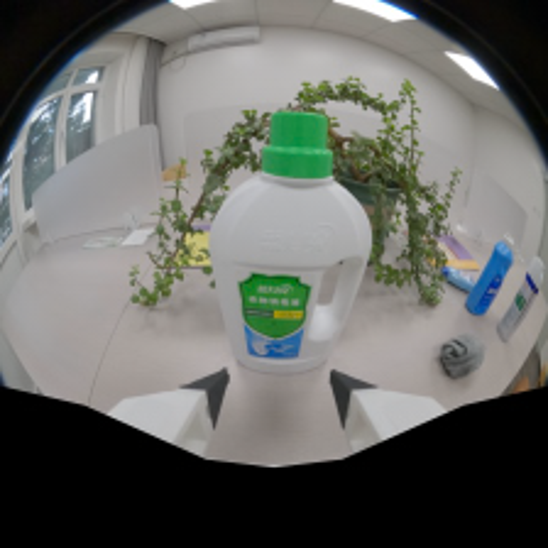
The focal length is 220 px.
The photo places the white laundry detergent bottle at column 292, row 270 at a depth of 14cm.
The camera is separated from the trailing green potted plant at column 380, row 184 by 24cm.
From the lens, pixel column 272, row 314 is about 17cm away.
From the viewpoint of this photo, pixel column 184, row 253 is 29cm away.
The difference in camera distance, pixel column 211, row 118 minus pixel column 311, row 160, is 26cm.
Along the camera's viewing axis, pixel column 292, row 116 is 9cm out.
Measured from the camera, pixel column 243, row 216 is 12cm away.
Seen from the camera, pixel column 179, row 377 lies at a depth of 23cm.
